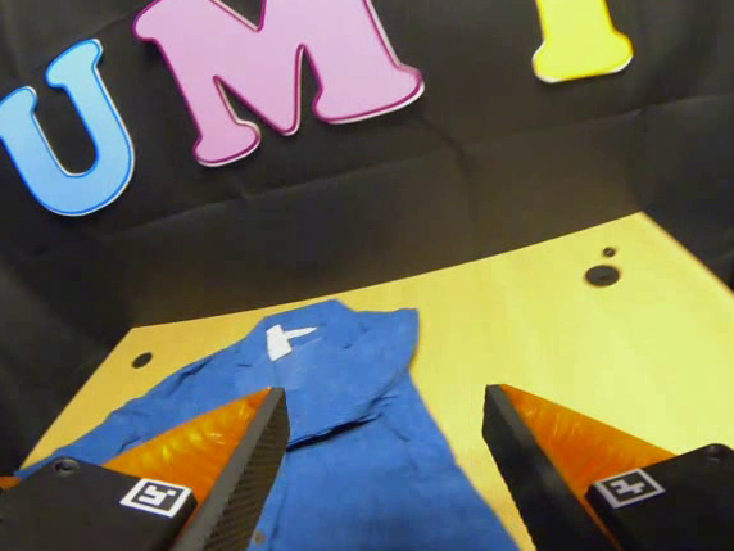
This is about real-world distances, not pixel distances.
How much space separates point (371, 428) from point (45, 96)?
2.511 feet

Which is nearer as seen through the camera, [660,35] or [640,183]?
[660,35]

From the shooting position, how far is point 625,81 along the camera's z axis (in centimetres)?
44.2

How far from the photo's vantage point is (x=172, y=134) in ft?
1.806

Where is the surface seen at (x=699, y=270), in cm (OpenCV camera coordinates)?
(43.9, 1.2, 41.7)

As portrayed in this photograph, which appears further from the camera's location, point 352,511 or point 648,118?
point 648,118

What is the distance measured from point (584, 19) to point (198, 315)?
893 mm

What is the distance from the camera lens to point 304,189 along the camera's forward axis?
1.961 ft

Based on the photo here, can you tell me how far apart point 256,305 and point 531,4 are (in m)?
0.724

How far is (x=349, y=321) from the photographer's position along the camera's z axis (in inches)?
23.94

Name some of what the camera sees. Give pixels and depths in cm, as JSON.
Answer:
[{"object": "table", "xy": [676, 364], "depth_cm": 33.2}]

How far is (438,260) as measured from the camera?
2.177 feet

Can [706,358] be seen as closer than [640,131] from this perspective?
Yes

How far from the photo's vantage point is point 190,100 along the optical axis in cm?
51.4

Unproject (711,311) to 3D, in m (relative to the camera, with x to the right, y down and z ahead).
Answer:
(0.399, 0.067, 0.356)

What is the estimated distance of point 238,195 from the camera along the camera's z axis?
2.009 feet

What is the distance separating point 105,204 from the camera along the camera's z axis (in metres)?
0.623

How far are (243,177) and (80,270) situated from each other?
48.8 cm
